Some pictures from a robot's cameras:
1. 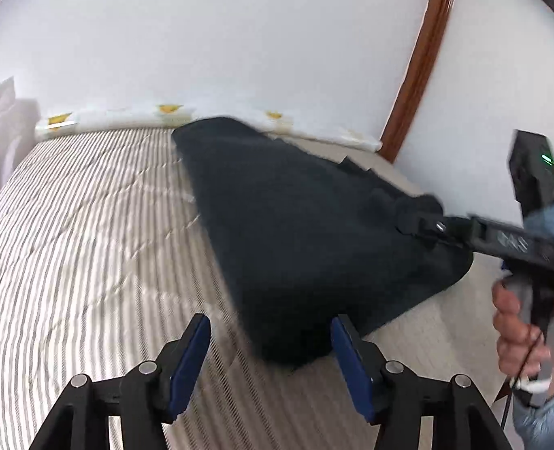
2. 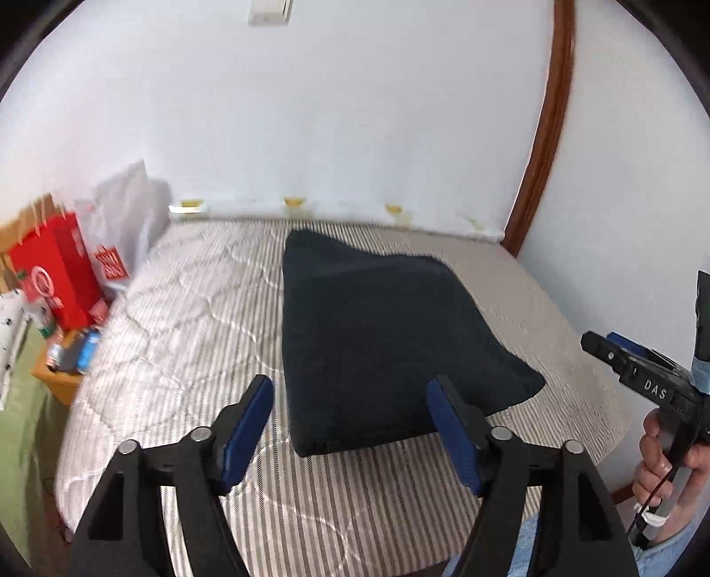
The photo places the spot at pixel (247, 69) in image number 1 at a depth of 0.484 meters.
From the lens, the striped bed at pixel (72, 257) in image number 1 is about 0.159 meters away.
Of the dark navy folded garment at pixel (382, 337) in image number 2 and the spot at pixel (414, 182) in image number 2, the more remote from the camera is the spot at pixel (414, 182) in image number 2.
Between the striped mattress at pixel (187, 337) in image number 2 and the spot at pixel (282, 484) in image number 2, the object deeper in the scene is the striped mattress at pixel (187, 337) in image number 2.
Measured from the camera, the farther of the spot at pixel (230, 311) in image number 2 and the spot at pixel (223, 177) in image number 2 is the spot at pixel (223, 177) in image number 2.
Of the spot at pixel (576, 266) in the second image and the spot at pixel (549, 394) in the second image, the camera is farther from the spot at pixel (576, 266) in the second image.
